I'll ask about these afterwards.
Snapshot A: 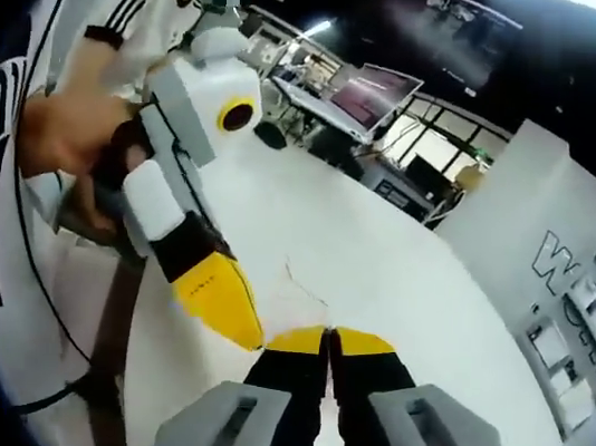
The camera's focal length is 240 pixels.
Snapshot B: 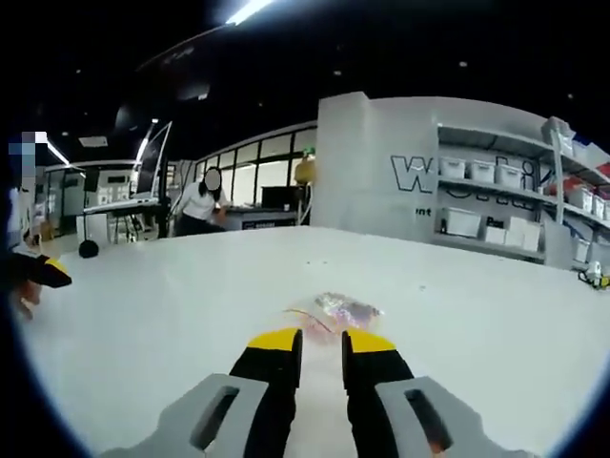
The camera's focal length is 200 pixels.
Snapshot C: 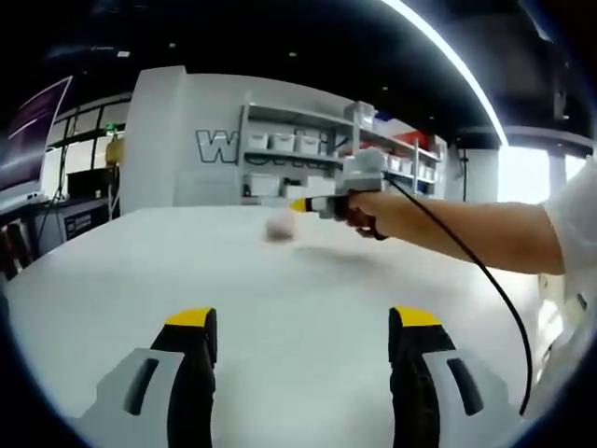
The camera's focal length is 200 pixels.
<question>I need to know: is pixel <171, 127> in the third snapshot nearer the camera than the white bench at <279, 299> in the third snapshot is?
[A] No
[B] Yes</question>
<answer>A</answer>
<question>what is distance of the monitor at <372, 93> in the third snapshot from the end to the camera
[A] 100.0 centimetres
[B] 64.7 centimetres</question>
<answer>B</answer>
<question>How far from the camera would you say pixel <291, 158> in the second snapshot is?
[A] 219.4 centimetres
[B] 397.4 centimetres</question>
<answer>B</answer>
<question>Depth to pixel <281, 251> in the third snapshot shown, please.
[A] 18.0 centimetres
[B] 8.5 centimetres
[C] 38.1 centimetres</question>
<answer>C</answer>
